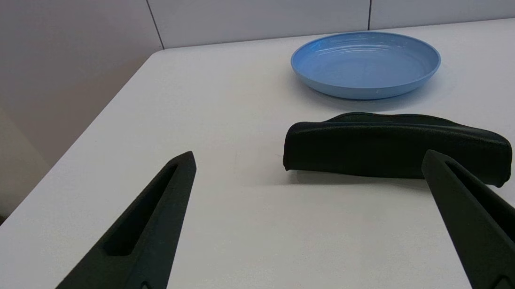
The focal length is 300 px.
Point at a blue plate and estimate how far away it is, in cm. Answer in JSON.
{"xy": [363, 64], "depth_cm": 45.1}
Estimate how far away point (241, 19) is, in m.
0.563
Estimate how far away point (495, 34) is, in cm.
51.0
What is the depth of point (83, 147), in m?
0.360
